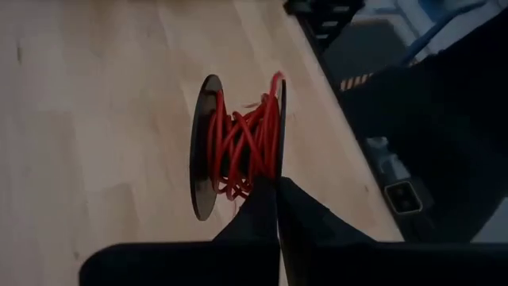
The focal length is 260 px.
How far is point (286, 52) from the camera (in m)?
0.44
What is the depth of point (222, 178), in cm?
11.9
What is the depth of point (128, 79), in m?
0.33
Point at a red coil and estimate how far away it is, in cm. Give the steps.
Location: (256, 126)
Opposite edges: (208, 133), (279, 137)
Apparent size = √((279 - 208)² + (137 - 133)²) = 71 px
True size ≈ 3.2 cm
Depth = focal length · true size / apparent size = 260 · 3.2 / 71 = 11.7 cm
